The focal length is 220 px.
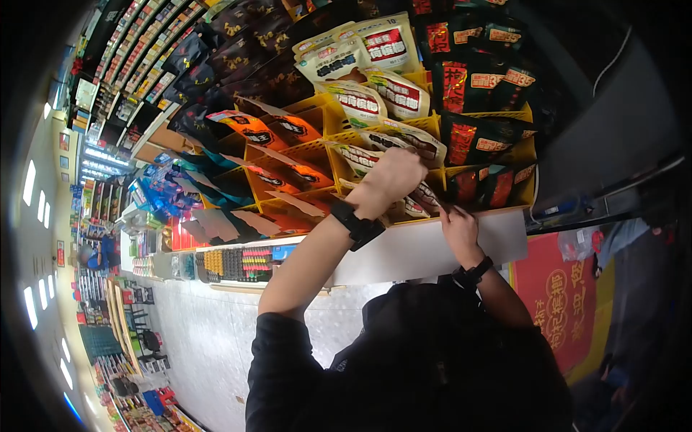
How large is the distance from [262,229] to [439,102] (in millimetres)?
484

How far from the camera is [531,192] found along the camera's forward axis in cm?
44.3

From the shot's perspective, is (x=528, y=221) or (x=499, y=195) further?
(x=528, y=221)

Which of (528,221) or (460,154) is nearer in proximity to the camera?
(460,154)

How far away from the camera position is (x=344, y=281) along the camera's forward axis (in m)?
0.638

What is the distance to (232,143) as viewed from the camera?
58.3 centimetres

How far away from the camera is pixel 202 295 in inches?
80.79

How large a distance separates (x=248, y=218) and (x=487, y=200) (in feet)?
1.934

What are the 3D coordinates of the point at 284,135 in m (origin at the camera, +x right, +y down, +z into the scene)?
(-0.202, -0.241, 0.589)

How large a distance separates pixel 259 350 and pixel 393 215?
0.464 metres

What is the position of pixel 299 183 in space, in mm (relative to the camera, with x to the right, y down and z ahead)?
(-158, -99, 615)

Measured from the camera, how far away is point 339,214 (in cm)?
30.8

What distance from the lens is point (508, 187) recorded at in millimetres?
421

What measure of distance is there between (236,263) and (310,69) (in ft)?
2.033

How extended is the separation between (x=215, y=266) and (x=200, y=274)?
0.178 meters

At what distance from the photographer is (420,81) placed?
0.433m

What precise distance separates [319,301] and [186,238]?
1.049 m

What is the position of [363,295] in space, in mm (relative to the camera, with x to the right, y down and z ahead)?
(63, 534, 1473)

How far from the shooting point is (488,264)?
0.396m

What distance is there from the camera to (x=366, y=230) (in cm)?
33.2

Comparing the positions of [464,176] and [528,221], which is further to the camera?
[528,221]
